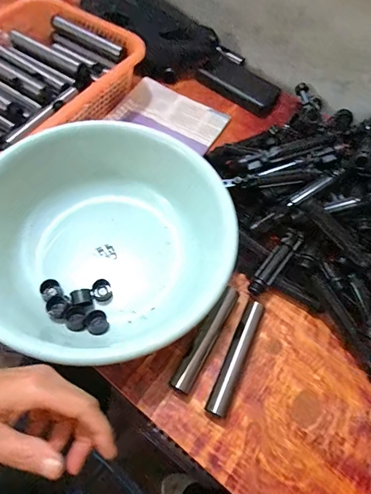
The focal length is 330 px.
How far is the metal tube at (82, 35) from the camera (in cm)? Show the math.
Endpoints: (51, 21), (121, 55)
Actual size ≈ 14.0 cm
Apparent size = √((121 - 51)² + (55 - 21)²) = 78 px
Depth = focal length · actual size / apparent size = 330 · 14.0 / 78 = 59.2 cm
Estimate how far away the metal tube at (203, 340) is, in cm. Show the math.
Endpoints: (234, 288), (177, 391)
Actual size ≈ 14.3 cm
Apparent size = √((234 - 177)² + (391 - 288)²) = 118 px
Depth = focal length · actual size / apparent size = 330 · 14.3 / 118 = 40.0 cm
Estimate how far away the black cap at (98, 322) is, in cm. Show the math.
Endpoints: (97, 309), (97, 335)
Actual size ≈ 3.2 cm
Apparent size = 335 - 309 = 26 px
Depth = focal length · actual size / apparent size = 330 · 3.2 / 26 = 40.6 cm
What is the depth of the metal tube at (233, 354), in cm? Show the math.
Endpoints: (259, 303), (213, 415)
Actual size ≈ 14.5 cm
Apparent size = √((259 - 213)² + (415 - 303)²) = 121 px
Depth = focal length · actual size / apparent size = 330 · 14.5 / 121 = 39.5 cm
